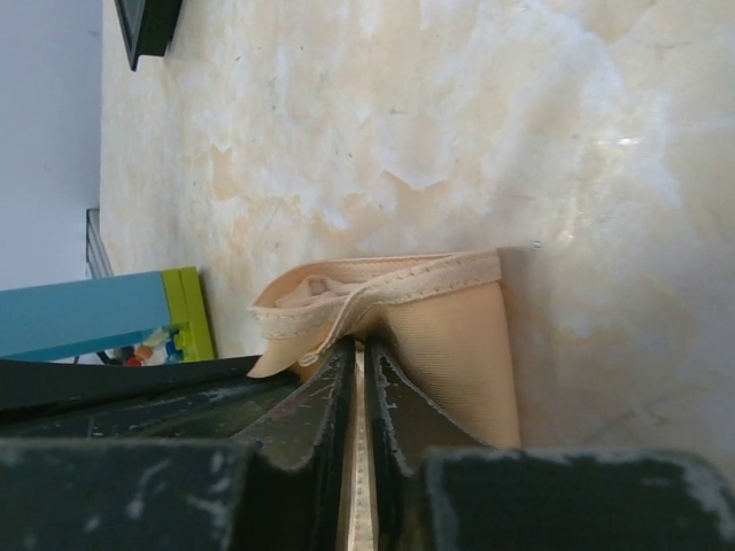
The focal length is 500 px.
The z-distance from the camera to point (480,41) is 119 millimetres.
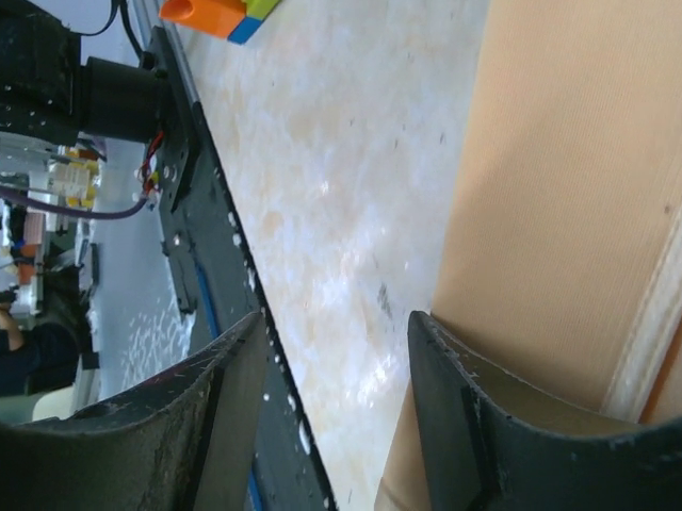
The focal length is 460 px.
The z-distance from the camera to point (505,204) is 125 millimetres.
